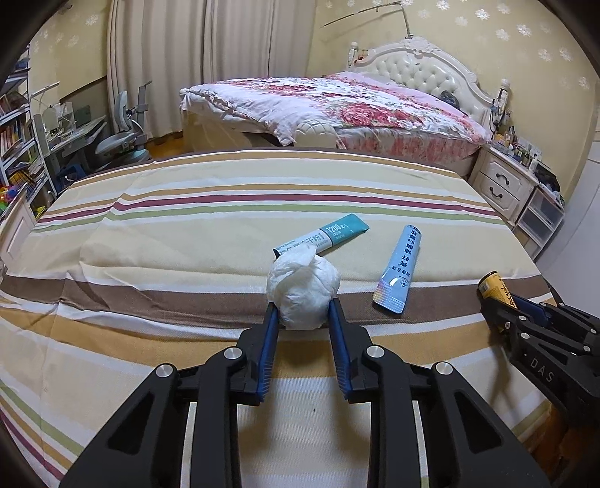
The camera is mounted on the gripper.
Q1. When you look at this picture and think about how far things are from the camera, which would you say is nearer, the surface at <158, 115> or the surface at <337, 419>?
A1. The surface at <337, 419>, by the look of it.

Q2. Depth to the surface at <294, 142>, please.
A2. Its depth is about 44.8 cm.

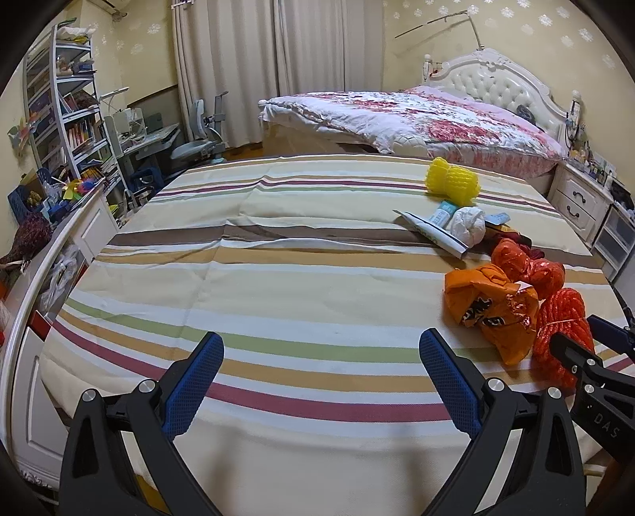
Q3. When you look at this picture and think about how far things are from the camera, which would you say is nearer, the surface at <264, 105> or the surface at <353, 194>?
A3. The surface at <353, 194>, by the look of it.

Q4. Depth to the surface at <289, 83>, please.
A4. Its depth is about 210.7 cm.

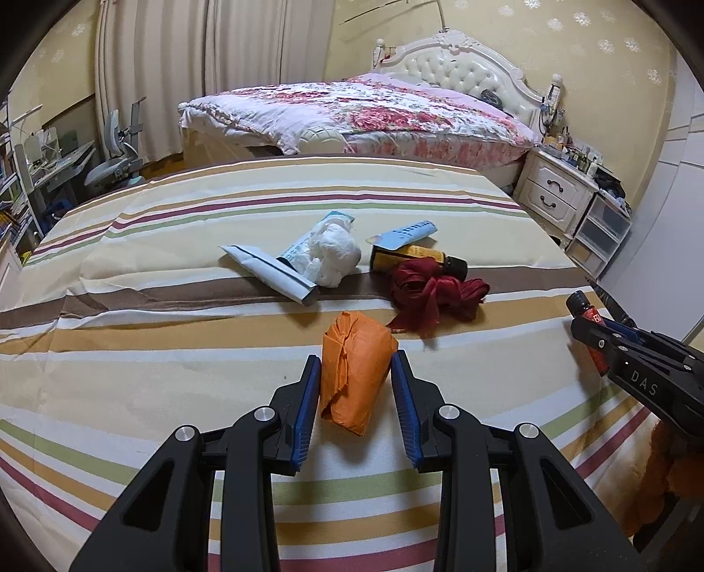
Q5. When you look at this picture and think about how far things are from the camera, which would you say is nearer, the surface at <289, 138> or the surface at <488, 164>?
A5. The surface at <289, 138>, by the look of it.

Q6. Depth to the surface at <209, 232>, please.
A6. Its depth is about 21.6 cm.

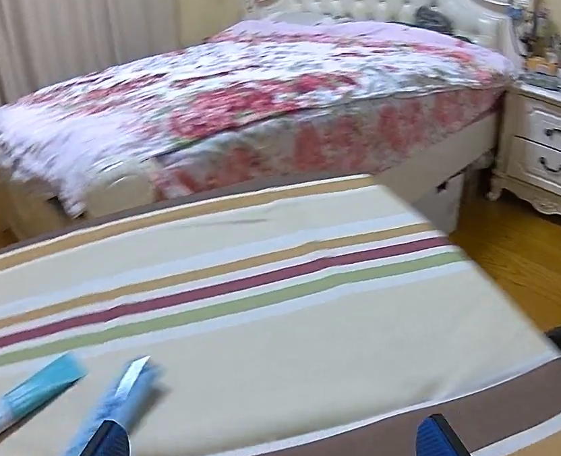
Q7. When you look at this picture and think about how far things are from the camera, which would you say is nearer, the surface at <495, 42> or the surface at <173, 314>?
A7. The surface at <173, 314>, by the look of it.

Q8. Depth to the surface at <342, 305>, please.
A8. Its depth is about 22.9 cm.

